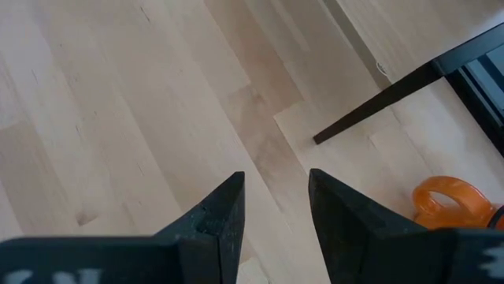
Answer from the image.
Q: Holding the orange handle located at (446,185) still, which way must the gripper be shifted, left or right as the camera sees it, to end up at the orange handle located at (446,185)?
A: right
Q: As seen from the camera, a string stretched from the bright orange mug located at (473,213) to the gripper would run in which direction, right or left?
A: left
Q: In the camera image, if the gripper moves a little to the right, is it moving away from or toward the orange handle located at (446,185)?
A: toward
